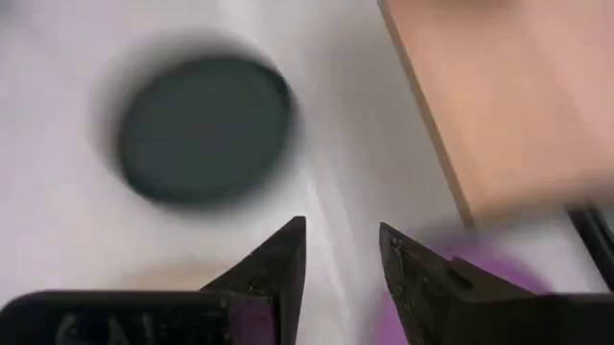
Q: Find the depth of the spot at pixel [255, 275]. Use a full sentence.
A: In camera coordinates, the spot at pixel [255, 275] has a depth of 6 cm.
Q: i need the depth for the spot at pixel [199, 213]
Use a full sentence.
A: The distance from the camera to the spot at pixel [199, 213] is 30 cm.
Q: Say the depth of the spot at pixel [166, 209]. Use a full sentence.
A: The camera is separated from the spot at pixel [166, 209] by 30 cm.
Q: How far back from the lens is the spot at pixel [140, 29]? Use a full sentence.
A: The distance from the camera to the spot at pixel [140, 29] is 35 cm.
Q: please estimate depth for the spot at pixel [82, 211]
Use a full sentence.
A: By my estimate, the spot at pixel [82, 211] is 29 cm from the camera.
Q: Depth of the spot at pixel [435, 286] from the viewer? Use a full sentence.
A: From the viewpoint of this photo, the spot at pixel [435, 286] is 7 cm away.
